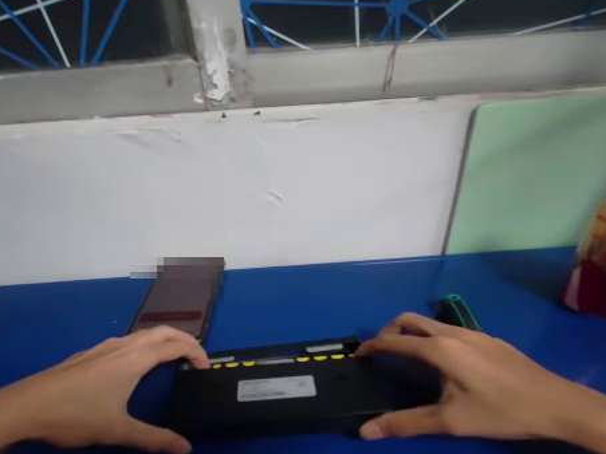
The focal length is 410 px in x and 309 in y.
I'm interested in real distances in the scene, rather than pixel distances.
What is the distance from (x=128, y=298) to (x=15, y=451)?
0.209 m

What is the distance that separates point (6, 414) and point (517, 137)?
50.1 cm

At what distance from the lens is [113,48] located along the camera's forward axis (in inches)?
15.98

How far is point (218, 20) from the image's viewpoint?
38.9 cm

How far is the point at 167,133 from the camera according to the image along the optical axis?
388mm

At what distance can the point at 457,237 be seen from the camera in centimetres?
51.8

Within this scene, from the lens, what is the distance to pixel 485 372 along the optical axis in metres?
0.258

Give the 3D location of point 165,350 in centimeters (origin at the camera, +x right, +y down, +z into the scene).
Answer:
(-9.6, 11.2, 27.9)

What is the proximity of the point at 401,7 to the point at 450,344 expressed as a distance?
1.473ft

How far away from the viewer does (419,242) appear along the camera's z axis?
52.2cm

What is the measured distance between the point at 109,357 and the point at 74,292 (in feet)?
0.702

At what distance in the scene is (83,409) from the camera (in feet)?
0.754

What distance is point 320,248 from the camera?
0.510 meters

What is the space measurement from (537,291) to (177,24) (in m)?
0.529

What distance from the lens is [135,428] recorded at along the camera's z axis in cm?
24.6

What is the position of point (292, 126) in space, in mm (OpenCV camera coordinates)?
(-13, -132, 405)

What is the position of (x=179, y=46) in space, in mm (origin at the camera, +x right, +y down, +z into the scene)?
(-130, -248, 412)
